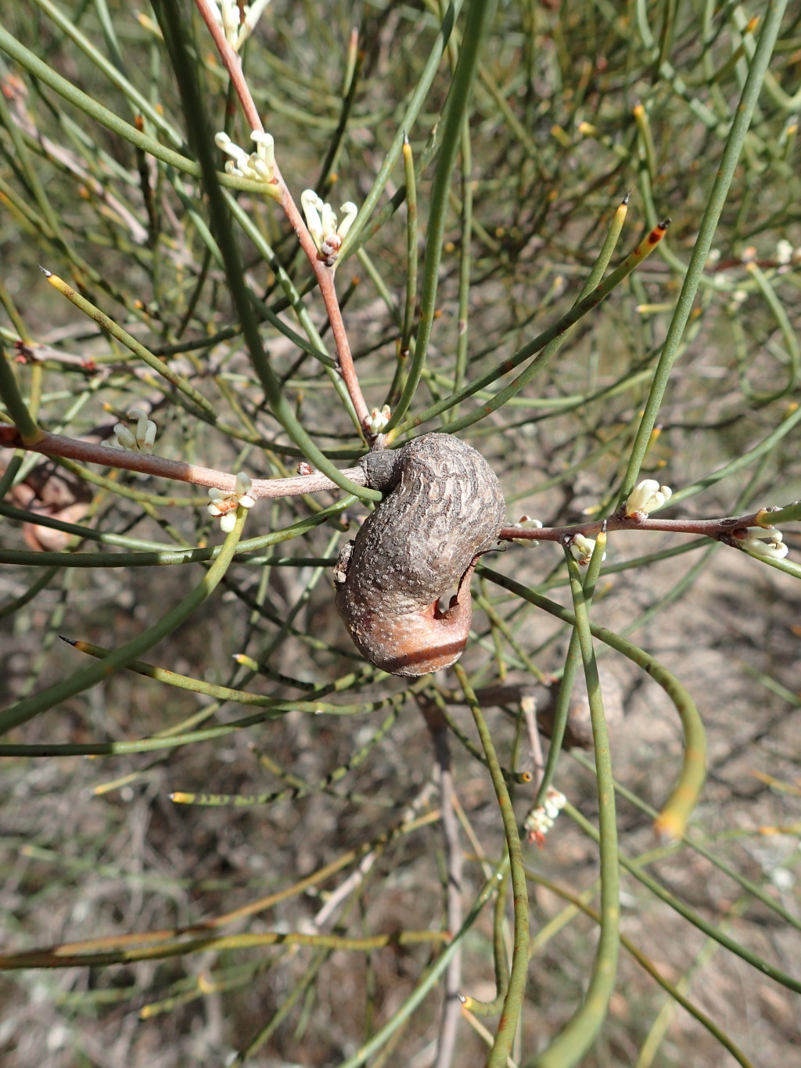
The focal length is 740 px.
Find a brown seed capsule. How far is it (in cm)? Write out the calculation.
Pixel: (418, 553)
Edges: (388, 670), (447, 436)
Span in pixels = √((447 − 388)² + (670 − 436)²) = 241 px
Physical span ≈ 2.6 cm
Distance = focal length × physical span ÷ span in pixels = 740 × 2.6 ÷ 241 = 8.0 cm
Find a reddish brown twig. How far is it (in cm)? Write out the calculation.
Pixel: (637, 523)
Edges: (500, 534), (763, 523)
Span in pixels = √((763 − 500)² + (534 − 523)²) = 263 px
Physical span ≈ 2.8 cm
Distance = focal length × physical span ÷ span in pixels = 740 × 2.8 ÷ 263 = 7.9 cm
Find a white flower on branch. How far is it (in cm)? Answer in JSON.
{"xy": [327, 224], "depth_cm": 8.7}
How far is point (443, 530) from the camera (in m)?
0.077
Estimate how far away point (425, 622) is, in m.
0.083
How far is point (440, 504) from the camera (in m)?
0.076
